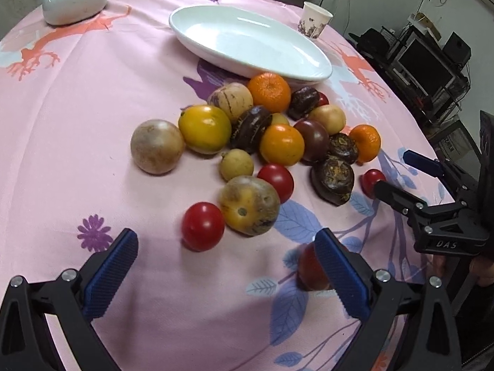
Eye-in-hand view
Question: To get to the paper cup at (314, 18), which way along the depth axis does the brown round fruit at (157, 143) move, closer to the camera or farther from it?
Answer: farther

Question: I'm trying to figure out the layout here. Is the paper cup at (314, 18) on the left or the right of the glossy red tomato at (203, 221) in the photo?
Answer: right

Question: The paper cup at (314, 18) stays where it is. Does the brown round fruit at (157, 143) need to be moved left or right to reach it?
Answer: right

